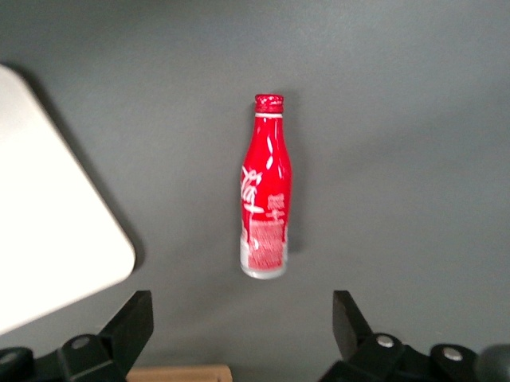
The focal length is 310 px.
> I'd like to know the width of the bottle @ <266, 173>.
[A] 8.7 centimeters
[B] 4.9 centimeters
B
> Please, the length of the bottle @ <266, 173>?
[A] 36.2 centimeters
[B] 18.3 centimeters
B
